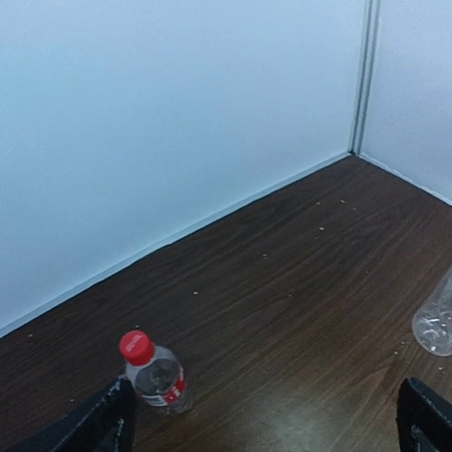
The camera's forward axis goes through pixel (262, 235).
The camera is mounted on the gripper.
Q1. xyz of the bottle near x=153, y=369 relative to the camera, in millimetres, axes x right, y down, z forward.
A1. (-109, 133, 285)

